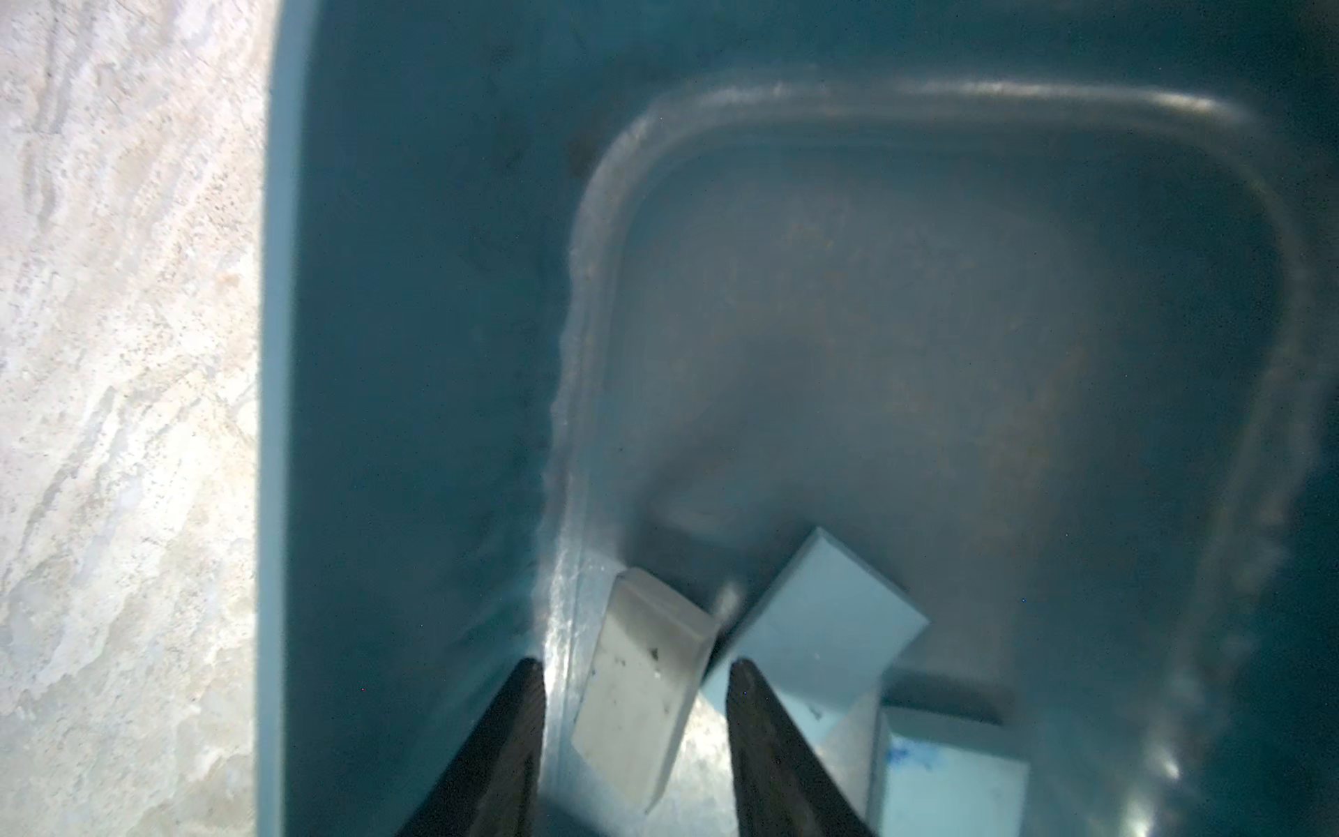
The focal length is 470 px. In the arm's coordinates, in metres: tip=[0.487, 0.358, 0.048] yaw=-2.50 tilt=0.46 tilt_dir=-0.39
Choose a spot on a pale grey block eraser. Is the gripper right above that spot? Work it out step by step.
Pale grey block eraser: pixel (646, 681)
Going straight down, the gripper lands at: (654, 655)
Offset right in the picture ≈ -0.001 m
Offset up in the picture ≈ -0.007 m
Picture right, in the arm's axes = (cos(yaw), sin(yaw)) = (cos(-2.50), sin(-2.50)) = (-0.801, -0.598)
Picture up, in the arm's axes = (-sin(yaw), cos(yaw)) = (0.598, -0.801)
Move = offset right × picture right + offset up × picture up = -0.001 × (-0.801, -0.598) + (-0.007) × (0.598, -0.801) = (-0.003, 0.006) m
Target = tip + move = (0.487, 0.358) + (-0.003, 0.006) = (0.484, 0.364) m
Distance to move = √((-0.003)² + 0.006²) = 0.007 m
Lined up (within 0.02 m)? 0.007 < 0.02, so yes
